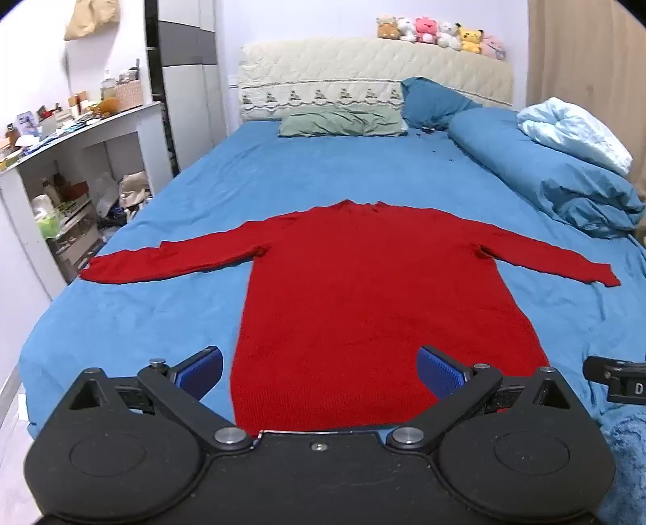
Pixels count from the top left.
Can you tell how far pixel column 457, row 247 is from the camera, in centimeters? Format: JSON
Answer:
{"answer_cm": 54.9}
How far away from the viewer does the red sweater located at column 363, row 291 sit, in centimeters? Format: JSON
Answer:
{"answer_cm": 46.5}
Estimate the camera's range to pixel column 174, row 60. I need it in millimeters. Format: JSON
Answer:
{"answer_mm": 1041}
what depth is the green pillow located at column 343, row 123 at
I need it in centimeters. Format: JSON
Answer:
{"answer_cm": 131.5}
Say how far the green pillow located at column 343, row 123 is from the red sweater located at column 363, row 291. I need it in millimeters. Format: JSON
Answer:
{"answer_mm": 1160}
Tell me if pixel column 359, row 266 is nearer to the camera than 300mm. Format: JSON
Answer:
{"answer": false}
